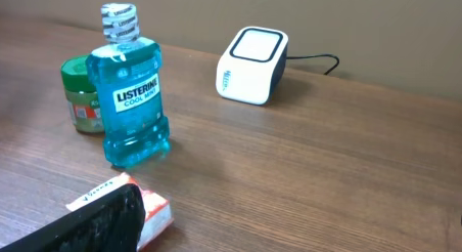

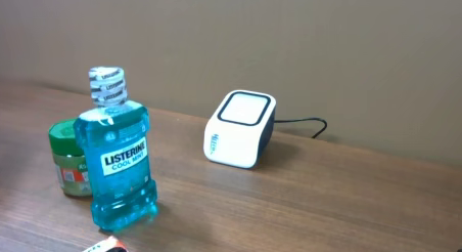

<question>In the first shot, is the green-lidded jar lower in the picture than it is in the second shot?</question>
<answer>No.</answer>
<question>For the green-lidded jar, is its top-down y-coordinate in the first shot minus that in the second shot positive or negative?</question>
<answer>Negative.</answer>
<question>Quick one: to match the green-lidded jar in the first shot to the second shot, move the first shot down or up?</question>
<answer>Down.</answer>
